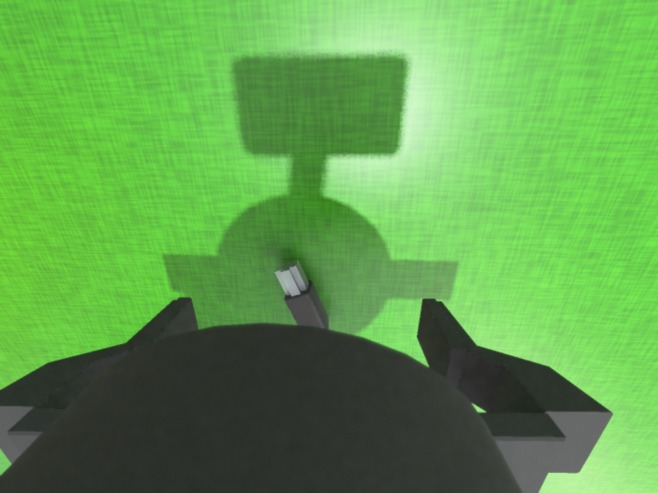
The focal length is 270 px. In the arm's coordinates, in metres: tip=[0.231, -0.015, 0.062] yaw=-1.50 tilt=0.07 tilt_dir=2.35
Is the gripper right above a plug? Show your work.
Plug: at (302, 296)
Where the gripper would land: (317, 268)
Gap right in the image ≈ -0.007 m
Gap up in the image ≈ -0.009 m
Image right, in the arm's axes = (cos(yaw), sin(yaw)) = (cos(-1.50), sin(-1.50)) = (0.071, -0.997)
Image up, in the arm's axes = (-sin(yaw), cos(yaw)) = (0.997, 0.071)
Move = gap right * image right + gap up * image up = -0.007 * (0.071, -0.997) + (-0.009) * (0.997, 0.071) = (-0.009, 0.006) m
Goal = tip + move = (0.231, -0.015) + (-0.009, 0.006) = (0.222, -0.009) m
Distance to move = sqrt((-0.009)^2 + 0.006^2) = 0.011 m
Lined up (within 0.02 m)? 0.011 < 0.02, so yes
